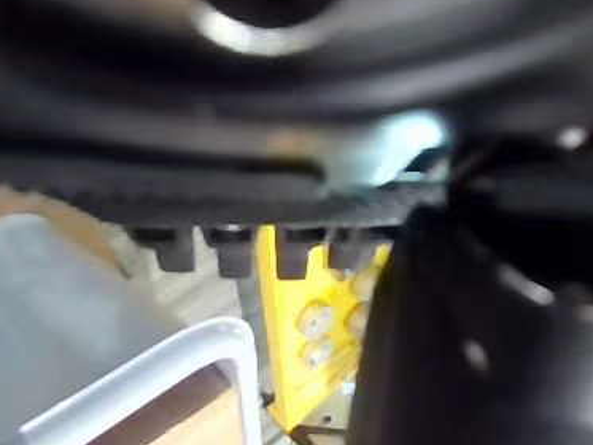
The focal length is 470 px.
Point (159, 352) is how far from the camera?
30.5 centimeters
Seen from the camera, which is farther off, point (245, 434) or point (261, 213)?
Point (245, 434)
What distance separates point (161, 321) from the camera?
33.7 centimeters
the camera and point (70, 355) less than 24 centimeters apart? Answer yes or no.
No
